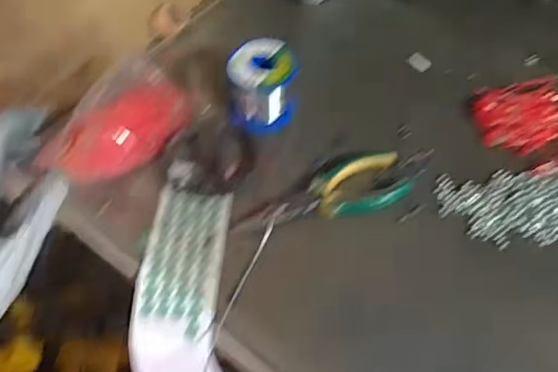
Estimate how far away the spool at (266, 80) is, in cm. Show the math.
Edge pixels: (261, 37), (261, 134)
Physical span: about 9.4 cm
Span in the image = 134 - 37 = 97 px
Focal length: about 510 px
Depth = focal length * physical span / span in the image = 510 * 9.4 / 97 = 49.4 cm
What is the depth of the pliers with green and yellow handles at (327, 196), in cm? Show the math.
Edge pixels: (230, 229), (426, 156)
Physical span: about 18.7 cm
Span in the image = sqrt((426 - 230)^2 + (229 - 156)^2) = 209 px
Depth = focal length * physical span / span in the image = 510 * 18.7 / 209 = 45.6 cm
